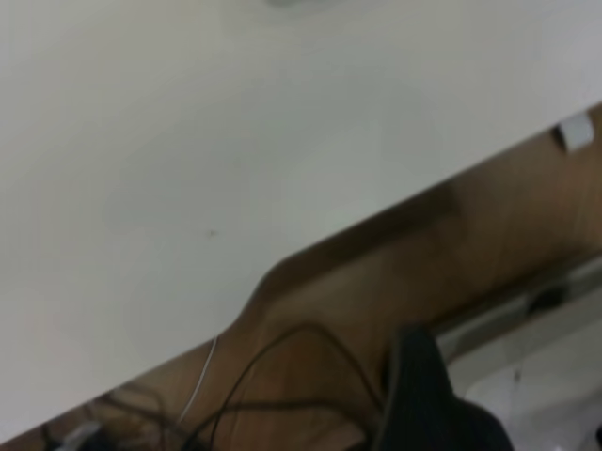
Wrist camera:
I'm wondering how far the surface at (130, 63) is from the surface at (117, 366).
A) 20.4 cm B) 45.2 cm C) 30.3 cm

A

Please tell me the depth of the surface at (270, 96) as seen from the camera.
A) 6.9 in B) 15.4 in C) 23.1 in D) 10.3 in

B

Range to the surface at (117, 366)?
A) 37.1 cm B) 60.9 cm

A

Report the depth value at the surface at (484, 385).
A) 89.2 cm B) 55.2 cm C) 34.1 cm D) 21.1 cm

B

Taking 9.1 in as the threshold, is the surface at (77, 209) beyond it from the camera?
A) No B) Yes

B

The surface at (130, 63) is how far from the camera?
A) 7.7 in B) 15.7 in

B

